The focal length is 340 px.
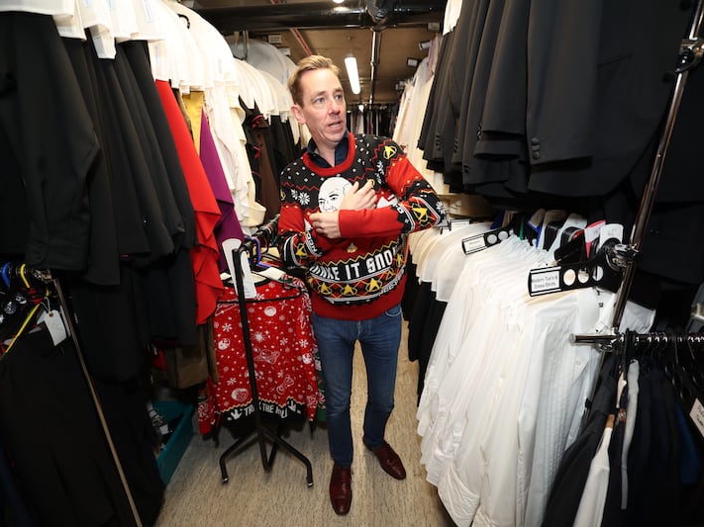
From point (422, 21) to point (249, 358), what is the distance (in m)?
2.40

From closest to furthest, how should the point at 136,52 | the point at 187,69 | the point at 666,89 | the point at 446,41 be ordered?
the point at 666,89
the point at 136,52
the point at 187,69
the point at 446,41

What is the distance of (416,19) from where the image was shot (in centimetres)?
230

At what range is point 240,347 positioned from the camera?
5.55 ft

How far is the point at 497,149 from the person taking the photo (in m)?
0.89

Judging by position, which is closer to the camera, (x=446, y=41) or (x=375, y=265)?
(x=375, y=265)

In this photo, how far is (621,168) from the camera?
0.78 meters

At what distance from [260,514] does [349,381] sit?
0.77m

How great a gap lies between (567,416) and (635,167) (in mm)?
679

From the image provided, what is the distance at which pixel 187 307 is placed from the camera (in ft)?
4.05

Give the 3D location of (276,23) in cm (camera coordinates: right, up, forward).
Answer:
(-53, 169, 238)

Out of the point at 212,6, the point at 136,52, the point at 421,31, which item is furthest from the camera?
the point at 421,31

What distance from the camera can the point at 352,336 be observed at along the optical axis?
4.69 ft

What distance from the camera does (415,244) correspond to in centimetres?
225

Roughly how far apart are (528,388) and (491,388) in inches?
5.3

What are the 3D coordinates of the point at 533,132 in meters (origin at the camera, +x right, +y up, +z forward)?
(0.41, 0.29, 0.78)

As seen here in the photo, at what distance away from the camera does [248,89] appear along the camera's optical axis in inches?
83.8

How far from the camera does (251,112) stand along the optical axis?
7.33ft

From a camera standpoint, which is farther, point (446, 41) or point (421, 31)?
point (421, 31)

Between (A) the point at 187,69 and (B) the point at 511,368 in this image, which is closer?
(B) the point at 511,368

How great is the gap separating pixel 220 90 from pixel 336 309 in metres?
1.24

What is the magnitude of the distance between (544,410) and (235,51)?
328 cm

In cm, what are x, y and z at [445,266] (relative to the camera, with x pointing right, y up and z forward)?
(42, -1, 157)
